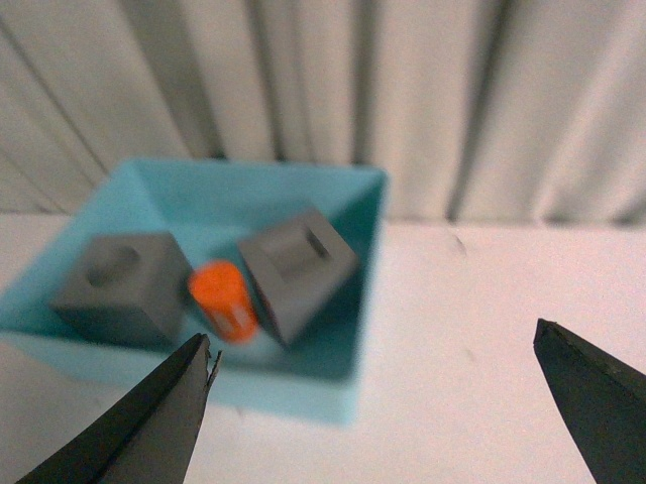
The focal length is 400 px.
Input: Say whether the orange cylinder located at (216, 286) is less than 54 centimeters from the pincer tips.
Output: Yep.
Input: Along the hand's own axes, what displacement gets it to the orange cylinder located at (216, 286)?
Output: Left 10.0 centimeters, down 13.3 centimeters and forward 20.6 centimeters.
